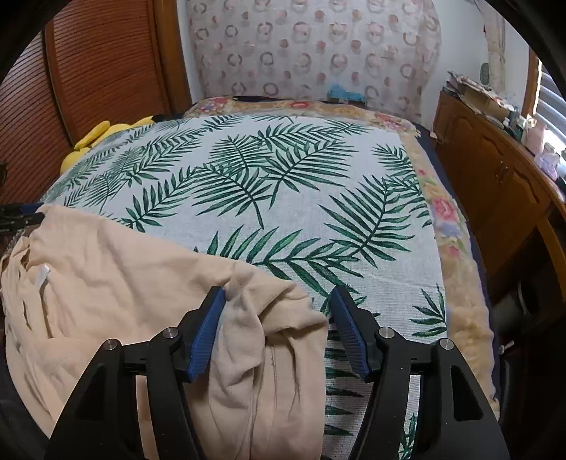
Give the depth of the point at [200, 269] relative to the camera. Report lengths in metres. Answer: It's about 0.124 m away.
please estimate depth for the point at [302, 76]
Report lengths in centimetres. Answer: It's roughly 156.6 cm from the lens.
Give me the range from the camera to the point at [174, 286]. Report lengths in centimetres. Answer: The point at [174, 286] sits about 12.1 cm away.
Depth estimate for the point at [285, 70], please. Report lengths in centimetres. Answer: Around 155.5 cm.
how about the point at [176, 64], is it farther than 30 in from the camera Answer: Yep.
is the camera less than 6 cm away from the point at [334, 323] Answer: Nope.
